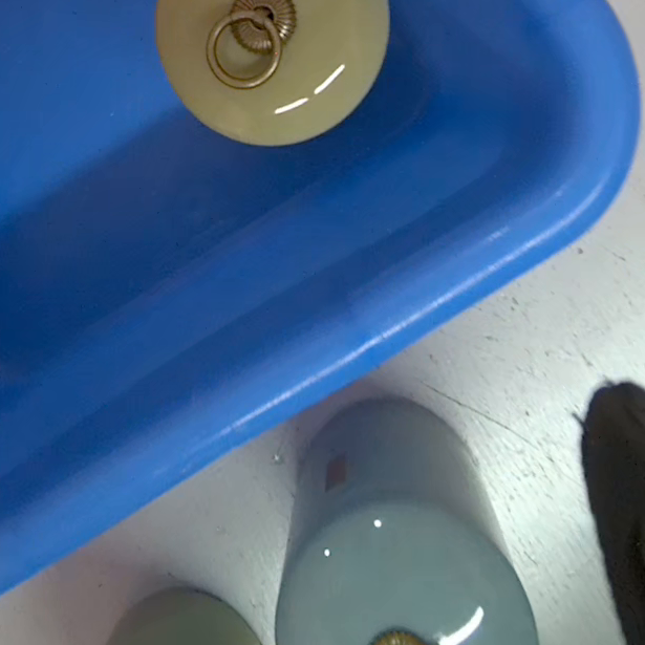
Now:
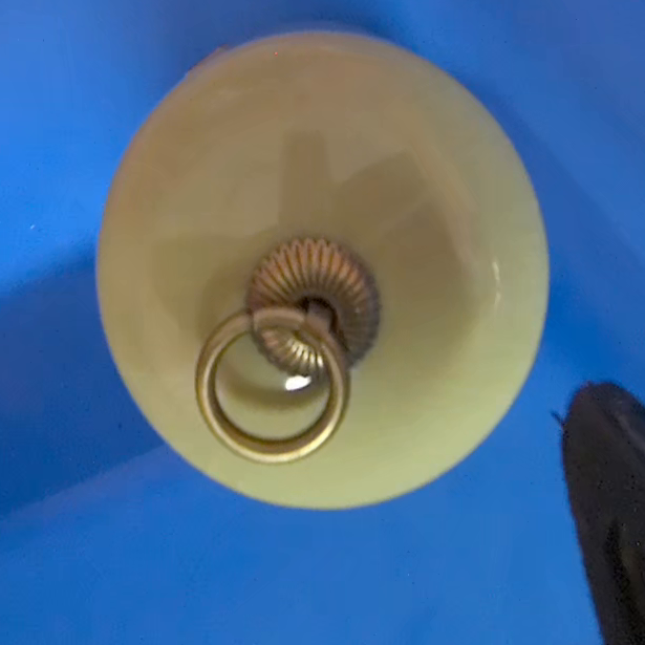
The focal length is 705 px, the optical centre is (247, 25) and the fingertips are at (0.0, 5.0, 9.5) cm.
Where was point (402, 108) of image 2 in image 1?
out of view
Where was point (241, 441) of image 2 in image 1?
[227, 77]
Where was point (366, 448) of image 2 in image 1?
[298, 86]
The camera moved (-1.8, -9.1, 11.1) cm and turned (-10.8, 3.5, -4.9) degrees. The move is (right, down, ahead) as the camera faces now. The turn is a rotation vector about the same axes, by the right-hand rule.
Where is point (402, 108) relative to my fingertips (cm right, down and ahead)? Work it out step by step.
Same point in image 1: out of view, so can't triangulate
Depth by eye ≈ 12.0 cm
Right of the camera = (x - centre x) · depth / focal length = (402 - 247) · 12.0 / 705 = 2.6 cm
Down from the camera = (y - centre y) · depth / focal length = (108 - 25) · 12.0 / 705 = 1.4 cm
Offset = (right, down, depth) - fingertips = (2.6, 1.4, 12.0) - (0.0, 5.0, 9.5) = (2.6, -3.6, 2.5) cm
If I closed now, would that point be between the fingertips? no
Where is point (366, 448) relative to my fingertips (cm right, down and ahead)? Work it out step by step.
Same point in image 1: (298, 86)
Lens distortion: small
Corrected for the turn = (298, 86) rotated by (10.8, -3.5, 4.9) degrees = (255, -45)
Parallax in y = -45 - 448 = -493 px
Pixels from centre = -45 - 25 = -70 px
Depth = (focal length · move down - pixels from centre · move ahead) / parallax = (705 · (-9.1) - (-70) · 11.1) / (-493) = (-6415.5 - (-777)) / (-493) = -5638.5 / (-493) = 11.4 cm
Right of the camera ≈ 1.9 cm
Down from the camera ≈ 6.4 cm
Offset = (right, down, depth) - fingertips = (1.9, 6.4, 11.4) - (0.0, 5.0, 9.5) = (1.9, 1.4, 1.9) cm
If I closed now, would that point be between the fingertips? no
